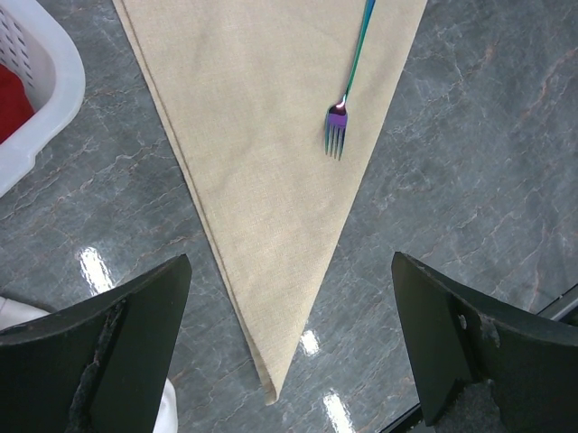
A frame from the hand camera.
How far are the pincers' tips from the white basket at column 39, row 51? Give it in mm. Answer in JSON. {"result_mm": 181}
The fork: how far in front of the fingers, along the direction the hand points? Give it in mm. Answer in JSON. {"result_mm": 225}
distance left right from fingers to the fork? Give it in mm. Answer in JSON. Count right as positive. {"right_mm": 45}
